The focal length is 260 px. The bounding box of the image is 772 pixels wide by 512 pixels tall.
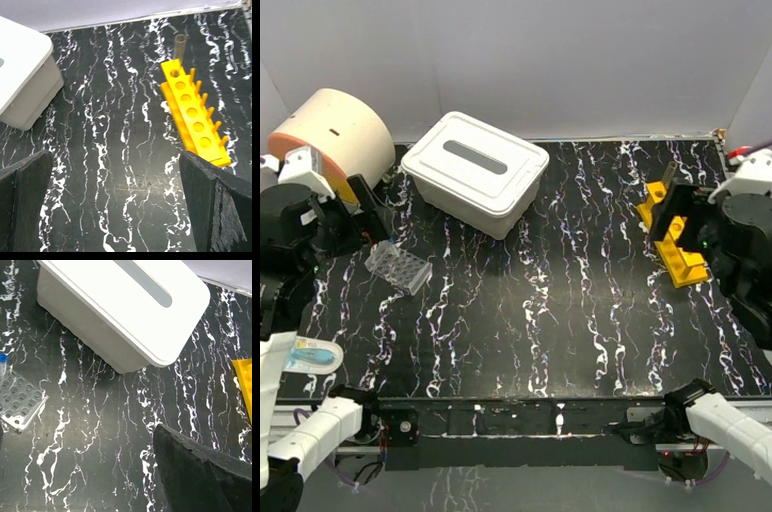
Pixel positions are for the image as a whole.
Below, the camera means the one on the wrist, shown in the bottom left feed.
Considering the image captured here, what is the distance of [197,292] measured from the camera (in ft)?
1.678

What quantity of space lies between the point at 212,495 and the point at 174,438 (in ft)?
0.117

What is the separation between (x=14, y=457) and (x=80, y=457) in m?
0.123

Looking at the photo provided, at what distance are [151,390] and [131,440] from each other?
0.128 m

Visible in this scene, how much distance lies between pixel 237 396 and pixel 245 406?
0.034m

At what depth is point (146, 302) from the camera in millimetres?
443

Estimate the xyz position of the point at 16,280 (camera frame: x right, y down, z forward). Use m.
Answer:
(-0.224, -0.219, 0.501)

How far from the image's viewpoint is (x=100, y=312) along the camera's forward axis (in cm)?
40.0

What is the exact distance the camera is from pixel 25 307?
0.496 meters

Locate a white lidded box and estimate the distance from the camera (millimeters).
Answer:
[124, 304], 420 millimeters

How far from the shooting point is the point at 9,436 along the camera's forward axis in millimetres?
420

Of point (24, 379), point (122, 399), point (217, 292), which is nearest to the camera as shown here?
point (24, 379)

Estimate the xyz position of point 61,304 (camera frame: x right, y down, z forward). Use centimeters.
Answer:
(-11.8, -14.8, 45.7)

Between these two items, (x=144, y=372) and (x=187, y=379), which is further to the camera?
(x=187, y=379)

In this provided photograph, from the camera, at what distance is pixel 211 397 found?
680 mm

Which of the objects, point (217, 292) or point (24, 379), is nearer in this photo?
point (24, 379)

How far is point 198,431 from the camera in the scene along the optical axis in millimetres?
632

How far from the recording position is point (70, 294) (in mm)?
415

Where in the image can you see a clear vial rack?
(5, 392)
